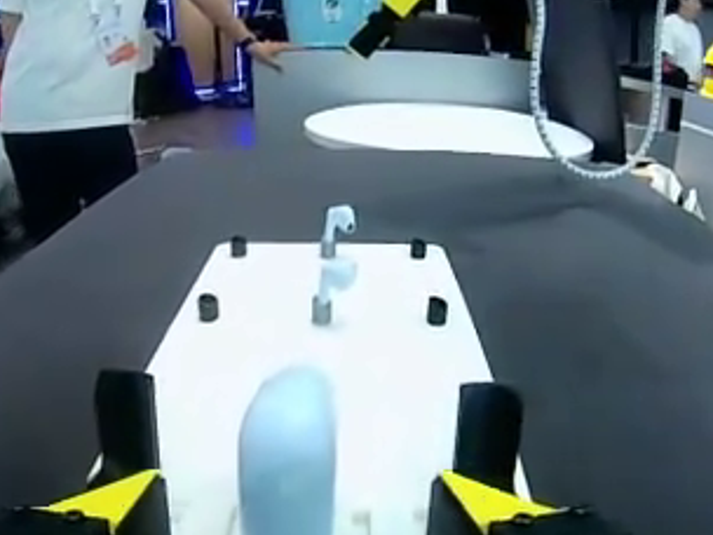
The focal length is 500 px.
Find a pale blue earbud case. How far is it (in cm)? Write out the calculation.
Location: (287, 465)
Edges: (238, 470), (334, 470)
Size in pixels = 334 − 238 = 96 px
Actual size ≈ 2.1 cm
Distance from the camera = focal length × actual size ÷ size in pixels = 500 × 2.1 ÷ 96 = 10.9 cm
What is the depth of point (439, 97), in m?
1.263
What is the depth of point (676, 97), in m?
1.825
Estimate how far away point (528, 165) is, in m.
0.578
